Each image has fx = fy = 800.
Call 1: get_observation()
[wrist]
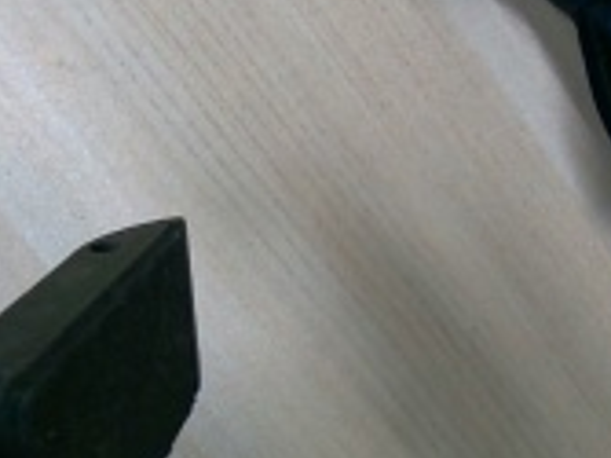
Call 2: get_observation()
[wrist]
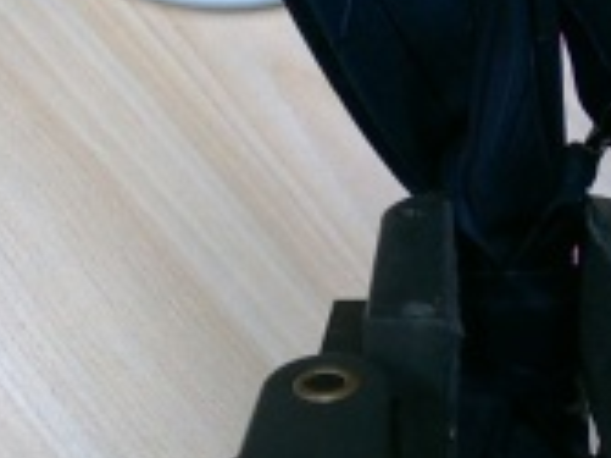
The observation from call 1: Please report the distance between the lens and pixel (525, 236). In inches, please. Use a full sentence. Judging by eye, pixel (525, 236) is 5.7 in from the camera.
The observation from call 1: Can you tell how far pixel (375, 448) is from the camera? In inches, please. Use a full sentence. The camera's distance to pixel (375, 448) comes out to 6.0 in.
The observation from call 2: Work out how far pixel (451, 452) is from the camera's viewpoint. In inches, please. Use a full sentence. From the lens, pixel (451, 452) is about 3.1 in away.
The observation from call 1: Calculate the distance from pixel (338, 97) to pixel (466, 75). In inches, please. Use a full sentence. Measured in 3D, the distance from pixel (338, 97) to pixel (466, 75) is 0.9 in.
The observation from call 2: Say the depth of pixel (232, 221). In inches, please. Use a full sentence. The camera is separated from pixel (232, 221) by 8.5 in.
